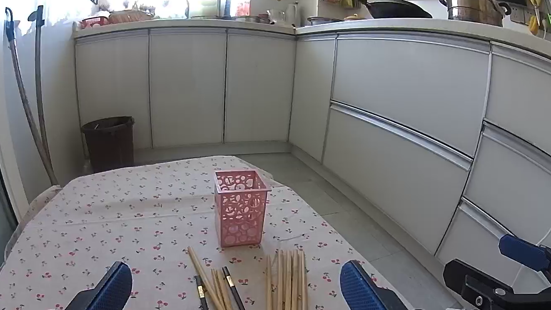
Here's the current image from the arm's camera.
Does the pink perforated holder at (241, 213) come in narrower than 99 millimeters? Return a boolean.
True
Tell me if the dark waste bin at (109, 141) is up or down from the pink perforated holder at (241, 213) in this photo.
Up.
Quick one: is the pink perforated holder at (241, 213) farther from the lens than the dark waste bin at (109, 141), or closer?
Closer.
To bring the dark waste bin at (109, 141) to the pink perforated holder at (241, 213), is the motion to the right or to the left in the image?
Right.
